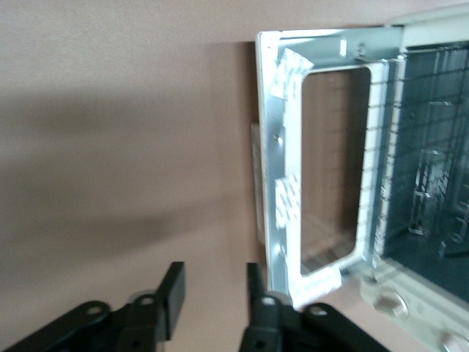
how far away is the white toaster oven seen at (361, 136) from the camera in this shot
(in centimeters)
I'd say 35.5 cm.
